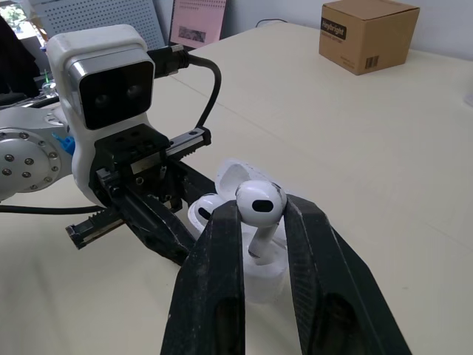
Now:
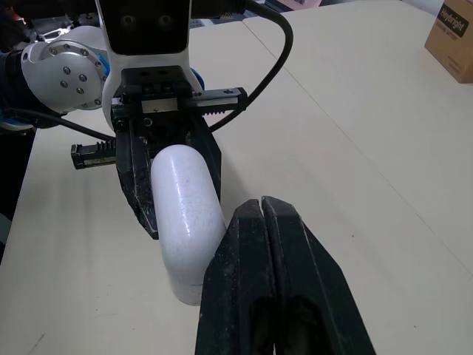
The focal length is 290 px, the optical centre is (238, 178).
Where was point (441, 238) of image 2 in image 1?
[396, 201]
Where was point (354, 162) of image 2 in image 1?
[302, 162]
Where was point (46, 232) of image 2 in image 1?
[21, 337]
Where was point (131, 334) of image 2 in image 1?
out of view
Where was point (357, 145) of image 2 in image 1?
[299, 147]
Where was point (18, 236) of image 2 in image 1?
out of view
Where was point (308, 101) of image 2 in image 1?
[243, 123]
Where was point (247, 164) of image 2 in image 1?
hidden
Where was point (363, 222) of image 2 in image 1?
[331, 210]
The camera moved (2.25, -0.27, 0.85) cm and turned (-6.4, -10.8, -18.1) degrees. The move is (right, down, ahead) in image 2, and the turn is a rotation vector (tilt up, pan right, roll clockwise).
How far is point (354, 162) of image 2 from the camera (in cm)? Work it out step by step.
In image 1: (302, 162)
Lens distortion: small
Corrected for the turn = (302, 162) rotated by (6.4, 10.8, 18.1) degrees = (370, 159)
Shift in x = 370 − 354 = 16 px
Pixels from centre = 370 − 238 = 132 px
Depth = (focal length × move right − pixels from centre × move ahead) / shift = (290 × 2.25 − 132 × 0.85) / 16 = (652.5 − 112.2) / 16 = 540.3 / 16 = 33.8 cm
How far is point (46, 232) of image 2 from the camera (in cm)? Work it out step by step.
In image 1: (21, 337)
Lens distortion: small
Corrected for the turn = (21, 337) rotated by (6.4, 10.8, 18.1) degrees = (75, 227)
Shift in x = 75 − 46 = 29 px
Pixels from centre = 75 − 238 = -163 px
Depth = (focal length × move right − pixels from centre × move ahead) / shift = (290 × 2.25 − (-163) × 0.85) / 29 = (652.5 − (-138.55)) / 29 = 791.05 / 29 = 27.3 cm
